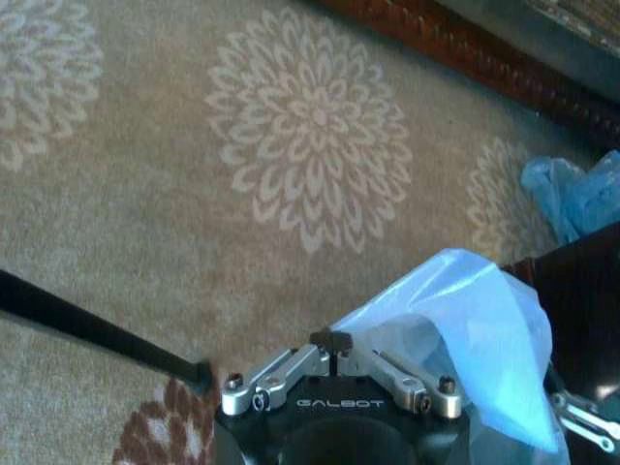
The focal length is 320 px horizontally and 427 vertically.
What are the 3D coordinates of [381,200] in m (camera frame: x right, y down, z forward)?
(0.136, -0.055, 0.639)

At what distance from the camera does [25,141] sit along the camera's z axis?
0.45 meters

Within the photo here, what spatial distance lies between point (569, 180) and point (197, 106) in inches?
35.31

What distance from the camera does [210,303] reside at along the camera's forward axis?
1.557ft

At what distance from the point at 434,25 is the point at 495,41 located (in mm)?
145

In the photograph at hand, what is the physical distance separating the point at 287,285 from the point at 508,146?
0.68 meters

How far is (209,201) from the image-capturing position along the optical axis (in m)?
0.52

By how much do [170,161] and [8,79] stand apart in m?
0.24

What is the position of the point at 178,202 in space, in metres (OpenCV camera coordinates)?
(-0.216, -0.040, 0.500)

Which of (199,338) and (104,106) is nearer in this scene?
(199,338)

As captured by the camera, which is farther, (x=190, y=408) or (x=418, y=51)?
(x=418, y=51)

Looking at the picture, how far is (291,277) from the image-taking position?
52.9 centimetres

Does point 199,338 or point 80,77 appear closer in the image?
point 199,338

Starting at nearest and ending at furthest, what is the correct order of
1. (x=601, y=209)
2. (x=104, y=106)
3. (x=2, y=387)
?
(x=2, y=387)
(x=104, y=106)
(x=601, y=209)

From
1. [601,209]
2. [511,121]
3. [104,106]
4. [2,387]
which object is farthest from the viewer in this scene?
[511,121]

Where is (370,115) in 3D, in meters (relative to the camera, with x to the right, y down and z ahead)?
(0.124, -0.198, 0.690)

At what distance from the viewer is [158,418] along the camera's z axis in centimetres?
41.3

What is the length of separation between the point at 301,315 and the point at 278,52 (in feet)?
1.34

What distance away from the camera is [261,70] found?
623mm

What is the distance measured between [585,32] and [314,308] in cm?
60.0

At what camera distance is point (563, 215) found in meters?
0.78

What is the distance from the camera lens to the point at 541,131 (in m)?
0.90

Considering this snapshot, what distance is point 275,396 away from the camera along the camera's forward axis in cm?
13.0
